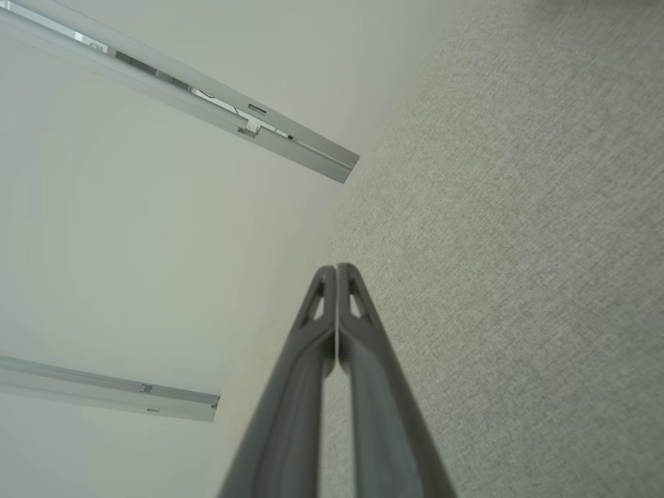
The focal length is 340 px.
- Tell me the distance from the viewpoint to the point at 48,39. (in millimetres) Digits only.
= 543
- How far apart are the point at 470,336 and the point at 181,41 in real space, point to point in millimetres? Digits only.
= 653
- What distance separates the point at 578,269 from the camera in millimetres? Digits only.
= 152
